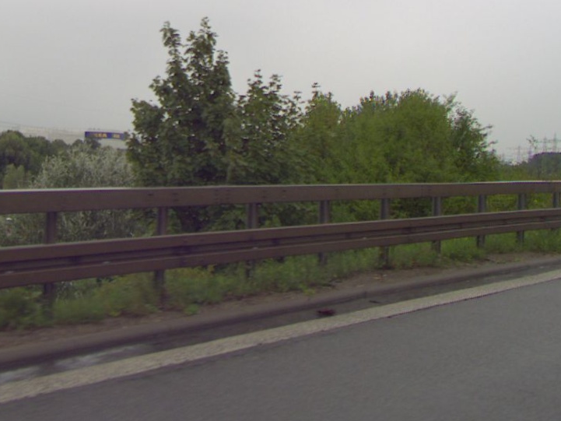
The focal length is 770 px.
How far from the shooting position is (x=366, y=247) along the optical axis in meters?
10.5

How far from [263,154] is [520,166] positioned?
8.54 m

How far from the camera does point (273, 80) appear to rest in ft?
49.5

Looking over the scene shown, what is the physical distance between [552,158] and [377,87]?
97.4ft

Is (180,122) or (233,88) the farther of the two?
(233,88)

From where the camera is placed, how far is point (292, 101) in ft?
49.5

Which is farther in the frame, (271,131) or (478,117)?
(478,117)

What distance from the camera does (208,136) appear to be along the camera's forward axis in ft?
48.5

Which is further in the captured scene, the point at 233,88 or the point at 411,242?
the point at 233,88

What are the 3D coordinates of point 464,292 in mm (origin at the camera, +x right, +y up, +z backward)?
(1935, -844, -9277)

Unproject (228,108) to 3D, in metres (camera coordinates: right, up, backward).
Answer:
(-0.96, 1.82, -14.42)

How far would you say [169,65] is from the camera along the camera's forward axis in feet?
48.0

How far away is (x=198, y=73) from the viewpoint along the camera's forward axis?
1520 cm

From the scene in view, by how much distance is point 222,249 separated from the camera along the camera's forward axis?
7.63 metres

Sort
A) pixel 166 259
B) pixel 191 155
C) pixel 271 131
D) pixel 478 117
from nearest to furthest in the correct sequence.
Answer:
pixel 166 259 → pixel 191 155 → pixel 271 131 → pixel 478 117

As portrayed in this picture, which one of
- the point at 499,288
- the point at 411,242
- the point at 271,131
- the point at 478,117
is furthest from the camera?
the point at 478,117

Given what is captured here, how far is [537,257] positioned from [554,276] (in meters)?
1.53

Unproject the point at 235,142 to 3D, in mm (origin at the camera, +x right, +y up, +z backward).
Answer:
(-798, 1138, -13715)

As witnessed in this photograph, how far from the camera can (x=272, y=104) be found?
50.6ft

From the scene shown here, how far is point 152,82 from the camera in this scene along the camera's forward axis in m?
15.5

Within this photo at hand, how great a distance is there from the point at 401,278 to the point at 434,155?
9.40 metres

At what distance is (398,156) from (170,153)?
527cm

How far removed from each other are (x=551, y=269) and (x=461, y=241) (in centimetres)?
120
